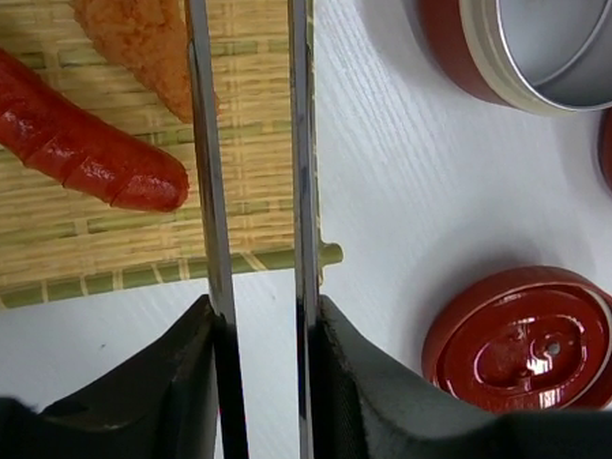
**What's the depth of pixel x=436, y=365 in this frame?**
31.2 centimetres

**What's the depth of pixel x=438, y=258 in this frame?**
30.2 centimetres

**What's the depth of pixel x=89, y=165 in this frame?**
18.9 centimetres

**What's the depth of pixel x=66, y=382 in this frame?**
24.6 centimetres

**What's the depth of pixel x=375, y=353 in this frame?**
10.3 centimetres

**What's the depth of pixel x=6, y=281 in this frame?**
21.2 centimetres

